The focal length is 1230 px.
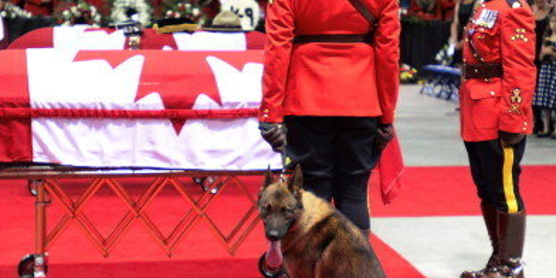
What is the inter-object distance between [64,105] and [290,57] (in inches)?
42.4

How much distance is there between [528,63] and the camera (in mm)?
5139

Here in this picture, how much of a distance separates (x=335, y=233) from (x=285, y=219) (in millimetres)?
198

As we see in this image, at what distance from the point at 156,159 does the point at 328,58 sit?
100 centimetres

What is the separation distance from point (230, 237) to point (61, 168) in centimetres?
91

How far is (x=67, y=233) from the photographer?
22.0ft

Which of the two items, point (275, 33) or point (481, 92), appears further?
point (481, 92)

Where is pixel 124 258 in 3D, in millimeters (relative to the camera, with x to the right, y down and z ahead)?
(-757, 590, 6107)

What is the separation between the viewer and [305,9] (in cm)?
436

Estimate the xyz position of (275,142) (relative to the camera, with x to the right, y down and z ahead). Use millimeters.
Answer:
(-7, 12, 4323)

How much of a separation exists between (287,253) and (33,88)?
143 centimetres

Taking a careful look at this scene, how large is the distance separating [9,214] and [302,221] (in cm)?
378

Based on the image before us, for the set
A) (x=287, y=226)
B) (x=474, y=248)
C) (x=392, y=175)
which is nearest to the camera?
(x=287, y=226)

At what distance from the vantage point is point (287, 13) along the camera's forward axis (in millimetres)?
4317

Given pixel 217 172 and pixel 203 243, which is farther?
pixel 203 243

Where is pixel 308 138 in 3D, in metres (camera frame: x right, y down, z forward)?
(0.11, 0.00, 4.48)

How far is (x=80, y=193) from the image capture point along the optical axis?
838cm

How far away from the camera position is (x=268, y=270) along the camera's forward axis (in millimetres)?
5518

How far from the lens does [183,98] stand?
197 inches

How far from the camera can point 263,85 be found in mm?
4373

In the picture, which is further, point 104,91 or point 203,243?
point 203,243

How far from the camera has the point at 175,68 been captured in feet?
16.7

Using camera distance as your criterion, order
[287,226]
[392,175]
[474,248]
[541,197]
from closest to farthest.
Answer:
[287,226], [392,175], [474,248], [541,197]
